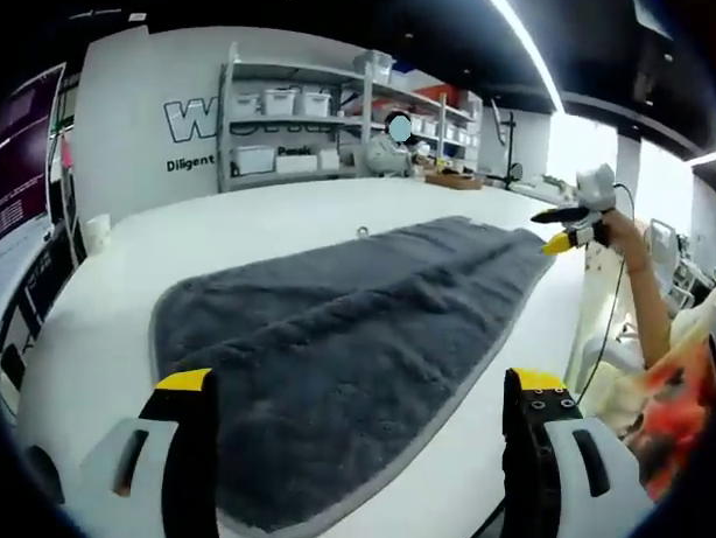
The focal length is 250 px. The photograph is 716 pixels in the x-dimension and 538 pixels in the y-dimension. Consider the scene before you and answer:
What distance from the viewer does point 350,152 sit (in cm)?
287.6

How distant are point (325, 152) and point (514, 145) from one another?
464.9 centimetres

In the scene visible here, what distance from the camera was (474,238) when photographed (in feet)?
1.56

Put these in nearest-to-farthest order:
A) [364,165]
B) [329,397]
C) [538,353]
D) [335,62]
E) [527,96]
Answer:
[329,397], [538,353], [364,165], [335,62], [527,96]

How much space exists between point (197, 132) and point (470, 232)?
2696 millimetres

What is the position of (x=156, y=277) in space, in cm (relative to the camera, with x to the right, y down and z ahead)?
(-31.0, 1.4, 28.9)

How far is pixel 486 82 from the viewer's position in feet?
10.93

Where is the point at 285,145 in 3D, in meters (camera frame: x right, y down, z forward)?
(-0.863, -1.455, 2.577)

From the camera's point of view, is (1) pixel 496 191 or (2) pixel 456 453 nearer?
(2) pixel 456 453

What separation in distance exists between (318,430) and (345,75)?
2.90m

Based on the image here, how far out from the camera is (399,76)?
2.50 meters

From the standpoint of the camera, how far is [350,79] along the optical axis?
222.9 centimetres

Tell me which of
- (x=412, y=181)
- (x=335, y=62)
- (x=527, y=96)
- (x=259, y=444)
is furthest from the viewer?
(x=527, y=96)

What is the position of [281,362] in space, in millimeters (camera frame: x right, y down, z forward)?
(-60, 74, 180)

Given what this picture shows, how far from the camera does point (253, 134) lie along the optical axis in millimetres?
2284

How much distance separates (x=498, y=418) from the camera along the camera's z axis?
5.43 inches

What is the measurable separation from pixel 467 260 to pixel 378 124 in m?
2.87

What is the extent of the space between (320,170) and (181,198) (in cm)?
156.1

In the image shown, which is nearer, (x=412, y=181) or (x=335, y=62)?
(x=412, y=181)

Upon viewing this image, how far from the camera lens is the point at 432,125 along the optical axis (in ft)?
10.31

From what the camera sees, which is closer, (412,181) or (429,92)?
(412,181)

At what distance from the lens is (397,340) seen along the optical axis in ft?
0.69

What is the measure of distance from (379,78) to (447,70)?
204.2 cm
